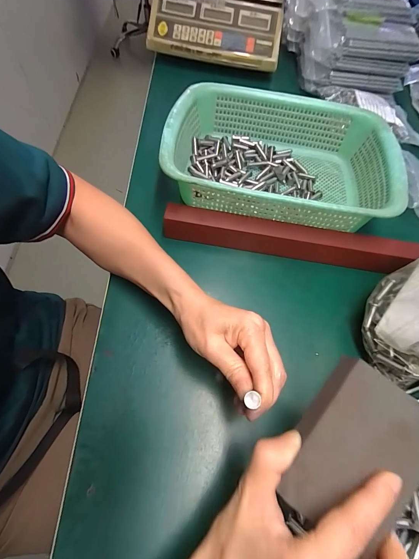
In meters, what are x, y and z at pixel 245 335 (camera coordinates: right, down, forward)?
(0.028, 0.043, 0.214)

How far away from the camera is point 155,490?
23.0cm

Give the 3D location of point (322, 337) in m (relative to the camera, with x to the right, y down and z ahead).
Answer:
(0.148, 0.076, 0.357)

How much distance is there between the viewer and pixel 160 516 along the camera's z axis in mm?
223

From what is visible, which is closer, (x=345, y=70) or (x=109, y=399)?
(x=109, y=399)

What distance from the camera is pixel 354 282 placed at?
1.183 ft

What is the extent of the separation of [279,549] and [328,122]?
1.617ft

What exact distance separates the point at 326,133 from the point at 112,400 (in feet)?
1.549

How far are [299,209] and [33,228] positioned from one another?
28.5 centimetres

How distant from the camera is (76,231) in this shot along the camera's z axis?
0.997 ft

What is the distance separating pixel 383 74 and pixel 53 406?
82.0 centimetres

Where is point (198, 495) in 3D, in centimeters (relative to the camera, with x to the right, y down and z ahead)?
(-0.9, 18.1, 23.0)

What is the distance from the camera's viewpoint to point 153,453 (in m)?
0.241

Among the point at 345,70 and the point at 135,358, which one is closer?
the point at 135,358

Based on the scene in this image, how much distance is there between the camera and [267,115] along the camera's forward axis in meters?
0.426

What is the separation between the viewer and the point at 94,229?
28.7 cm

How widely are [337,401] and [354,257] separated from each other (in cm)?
22.1

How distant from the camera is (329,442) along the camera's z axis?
0.171 meters

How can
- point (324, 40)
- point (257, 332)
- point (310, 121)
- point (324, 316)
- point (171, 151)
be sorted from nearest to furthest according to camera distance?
point (257, 332), point (171, 151), point (324, 316), point (310, 121), point (324, 40)

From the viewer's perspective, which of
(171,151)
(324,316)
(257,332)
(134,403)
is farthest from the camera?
(324,316)

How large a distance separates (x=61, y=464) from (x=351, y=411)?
422 mm

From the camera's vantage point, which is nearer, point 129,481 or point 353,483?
point 353,483

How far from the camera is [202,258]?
0.352 m
